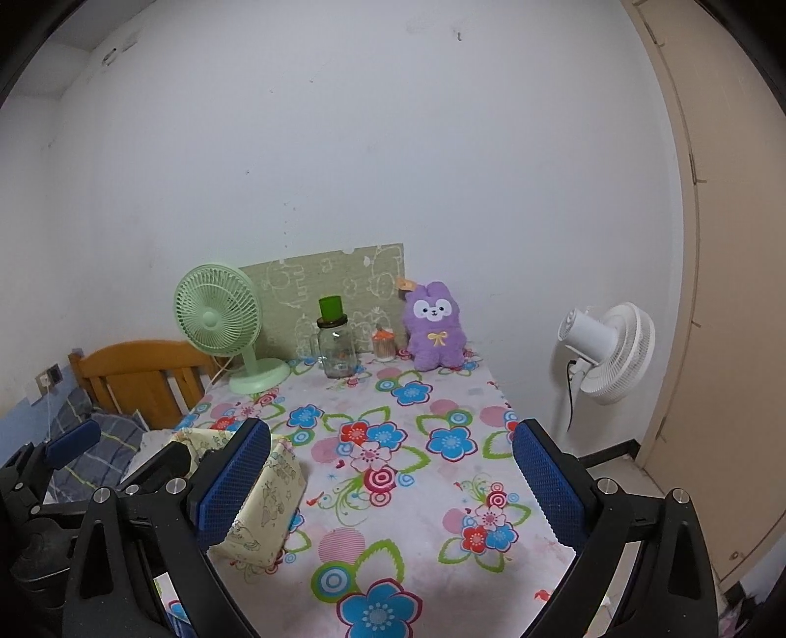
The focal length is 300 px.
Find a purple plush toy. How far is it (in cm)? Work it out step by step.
Pixel: (437, 339)
Edge pixels: (408, 331), (459, 321)
Size in the image = √((459 − 408)² + (331 − 321)²) = 52 px
Actual size ≈ 12.4 cm
Depth = focal length × actual size / size in the image = 300 × 12.4 / 52 = 71.5 cm
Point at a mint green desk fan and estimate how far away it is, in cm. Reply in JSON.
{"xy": [216, 302], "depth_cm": 55.6}
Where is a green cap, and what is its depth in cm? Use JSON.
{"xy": [331, 306], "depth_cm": 66.9}
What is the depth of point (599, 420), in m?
0.98
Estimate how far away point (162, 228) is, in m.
0.69
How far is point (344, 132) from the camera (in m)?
0.64
